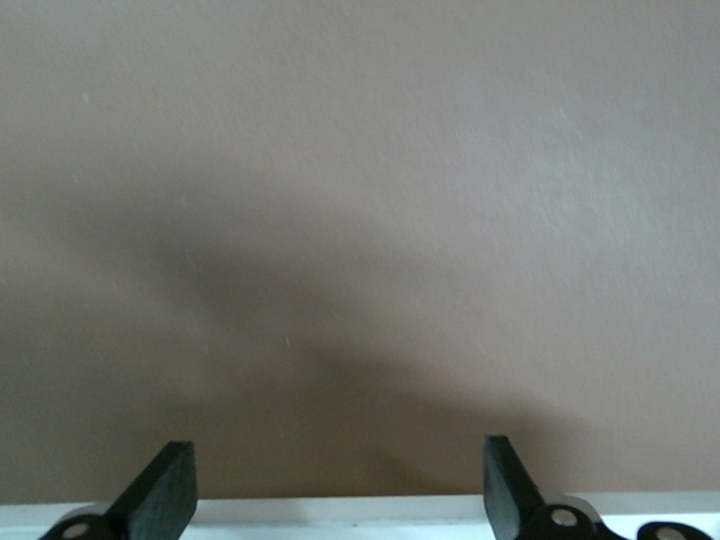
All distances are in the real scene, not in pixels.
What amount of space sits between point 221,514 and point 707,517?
0.154m

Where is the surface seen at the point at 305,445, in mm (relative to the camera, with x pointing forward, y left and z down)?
(243, 26, 84)

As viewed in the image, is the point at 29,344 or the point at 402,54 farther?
the point at 29,344

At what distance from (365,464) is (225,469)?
0.227 ft

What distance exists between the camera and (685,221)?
0.208m

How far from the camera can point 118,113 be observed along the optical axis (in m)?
0.223

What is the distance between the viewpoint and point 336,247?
0.225 metres

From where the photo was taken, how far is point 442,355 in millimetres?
229

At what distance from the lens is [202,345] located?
238 millimetres

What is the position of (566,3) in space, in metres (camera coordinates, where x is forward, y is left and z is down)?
(0.199, -0.084, -0.109)

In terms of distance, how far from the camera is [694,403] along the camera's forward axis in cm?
22.1

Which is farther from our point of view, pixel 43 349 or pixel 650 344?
pixel 43 349

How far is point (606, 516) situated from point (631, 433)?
0.088 meters

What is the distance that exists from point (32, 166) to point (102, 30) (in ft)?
0.228

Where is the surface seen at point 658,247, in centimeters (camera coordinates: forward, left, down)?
(21.1, -12.9, -1.0)

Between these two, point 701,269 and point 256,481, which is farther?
point 256,481

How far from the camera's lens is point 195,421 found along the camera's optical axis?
0.806ft

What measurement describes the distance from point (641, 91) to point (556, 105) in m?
0.035

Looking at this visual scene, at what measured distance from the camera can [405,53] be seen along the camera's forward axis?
20.8cm

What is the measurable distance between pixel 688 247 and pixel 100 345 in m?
0.272

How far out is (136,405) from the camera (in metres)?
0.247
